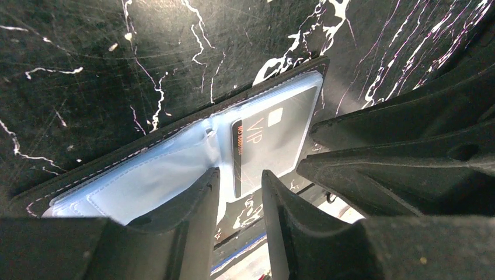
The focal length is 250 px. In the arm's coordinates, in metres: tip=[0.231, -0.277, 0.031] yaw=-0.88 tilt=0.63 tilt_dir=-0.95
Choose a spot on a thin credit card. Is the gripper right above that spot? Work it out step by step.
Thin credit card: at (268, 133)
Where the gripper would land: (234, 167)
Error right in the picture ~ 0.024 m
Error up in the picture ~ 0.016 m
Picture right, in the arm's axes = (cos(yaw), sin(yaw)) = (cos(-0.88), sin(-0.88)) = (0.637, -0.771)
Picture up, in the arm's axes = (-sin(yaw), cos(yaw)) = (0.771, 0.637)
Move = error right * picture right + error up * picture up = 0.024 * (0.637, -0.771) + 0.016 * (0.771, 0.637) = (0.028, -0.008) m
Goal = tip + move = (0.231, -0.277) + (0.028, -0.008) = (0.259, -0.285) m
Distance to move = sqrt(0.028**2 + (-0.008)**2) = 0.029 m
Lined up (within 0.02 m)? 0.029 >= 0.02, so no
